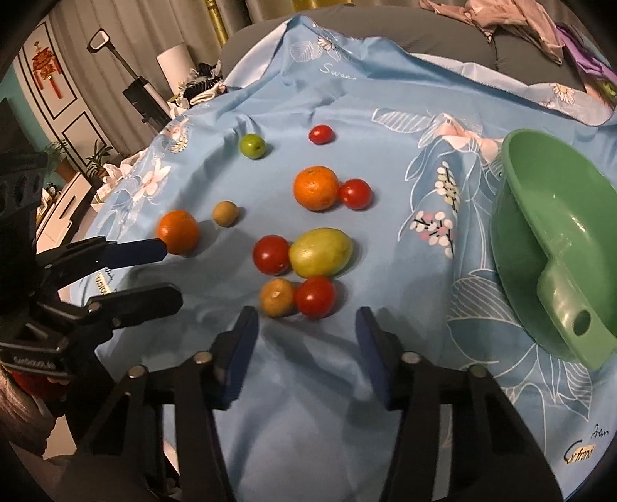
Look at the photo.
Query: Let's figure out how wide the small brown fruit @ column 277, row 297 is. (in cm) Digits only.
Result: 2.5
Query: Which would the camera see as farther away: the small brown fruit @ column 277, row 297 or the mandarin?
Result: mandarin
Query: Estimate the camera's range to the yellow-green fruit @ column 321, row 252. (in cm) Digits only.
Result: 15.5
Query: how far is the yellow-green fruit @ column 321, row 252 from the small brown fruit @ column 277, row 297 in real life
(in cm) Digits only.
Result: 4.1
